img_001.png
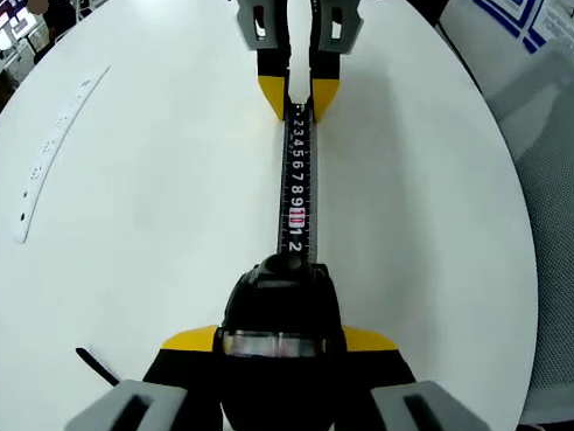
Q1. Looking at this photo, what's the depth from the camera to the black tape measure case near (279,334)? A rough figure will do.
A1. 7 centimeters

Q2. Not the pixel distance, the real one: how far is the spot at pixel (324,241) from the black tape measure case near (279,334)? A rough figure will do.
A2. 10 centimeters

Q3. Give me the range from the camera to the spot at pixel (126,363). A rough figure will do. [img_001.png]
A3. 13 centimeters

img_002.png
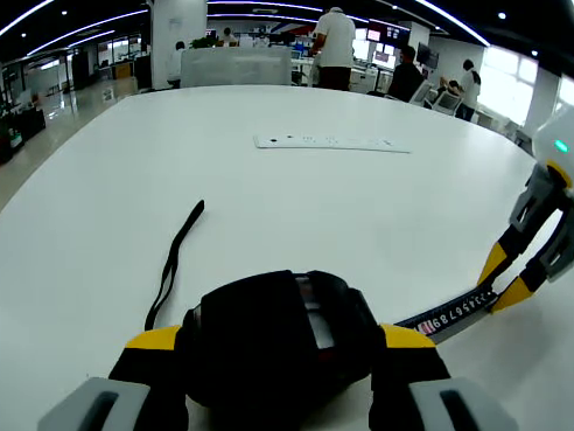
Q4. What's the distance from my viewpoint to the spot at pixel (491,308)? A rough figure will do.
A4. 16 centimeters

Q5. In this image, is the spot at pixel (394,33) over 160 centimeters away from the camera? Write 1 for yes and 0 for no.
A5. 1

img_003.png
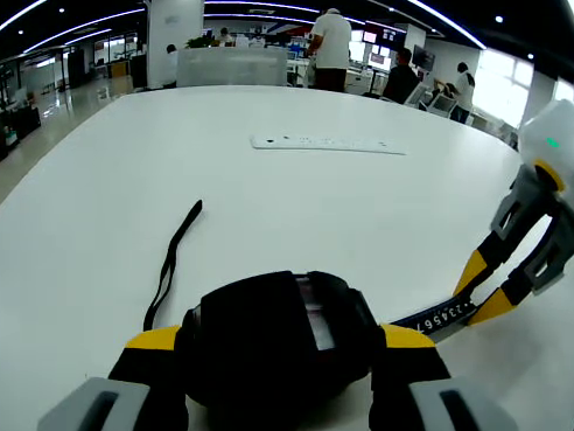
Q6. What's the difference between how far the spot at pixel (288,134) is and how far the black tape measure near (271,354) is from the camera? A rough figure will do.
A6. 36 centimeters

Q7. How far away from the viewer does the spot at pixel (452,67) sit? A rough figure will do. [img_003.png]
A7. 464 centimeters

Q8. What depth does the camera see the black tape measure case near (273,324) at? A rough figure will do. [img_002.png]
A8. 7 centimeters

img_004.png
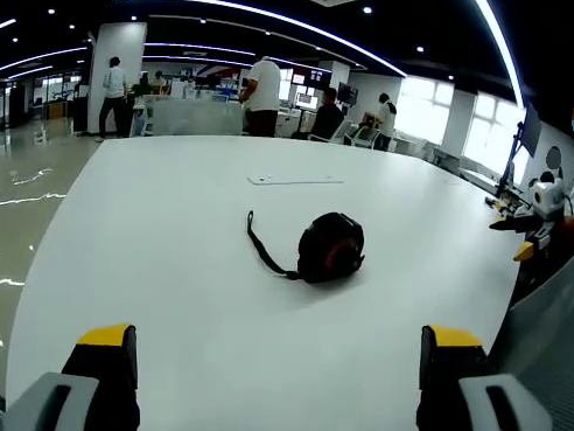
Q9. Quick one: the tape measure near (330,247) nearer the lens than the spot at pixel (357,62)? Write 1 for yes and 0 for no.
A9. 1

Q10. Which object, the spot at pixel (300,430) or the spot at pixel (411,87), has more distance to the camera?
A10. The spot at pixel (411,87)

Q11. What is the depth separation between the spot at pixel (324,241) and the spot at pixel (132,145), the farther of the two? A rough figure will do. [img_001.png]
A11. 3 centimeters

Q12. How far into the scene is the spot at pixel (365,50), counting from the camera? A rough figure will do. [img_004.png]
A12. 471 centimeters

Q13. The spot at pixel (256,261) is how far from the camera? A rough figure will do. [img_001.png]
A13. 16 centimeters

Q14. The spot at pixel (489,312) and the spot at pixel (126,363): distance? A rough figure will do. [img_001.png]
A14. 29 centimeters

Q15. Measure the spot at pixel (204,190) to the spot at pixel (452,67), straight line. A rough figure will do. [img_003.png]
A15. 745 centimeters

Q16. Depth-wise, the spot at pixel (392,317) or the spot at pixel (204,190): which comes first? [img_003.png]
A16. The spot at pixel (392,317)

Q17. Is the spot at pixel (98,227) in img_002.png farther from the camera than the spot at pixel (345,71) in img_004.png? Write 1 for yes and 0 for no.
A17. 0

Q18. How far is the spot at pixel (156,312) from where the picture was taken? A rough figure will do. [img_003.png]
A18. 15 centimeters

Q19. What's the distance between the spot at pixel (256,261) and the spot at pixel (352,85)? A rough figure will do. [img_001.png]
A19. 20 centimeters

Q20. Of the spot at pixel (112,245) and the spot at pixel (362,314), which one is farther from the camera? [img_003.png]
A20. The spot at pixel (112,245)

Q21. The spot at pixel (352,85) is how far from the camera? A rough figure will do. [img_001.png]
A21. 23 centimeters

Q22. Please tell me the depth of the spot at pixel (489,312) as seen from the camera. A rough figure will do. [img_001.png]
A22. 14 centimeters

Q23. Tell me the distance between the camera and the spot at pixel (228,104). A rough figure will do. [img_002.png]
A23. 58 centimeters

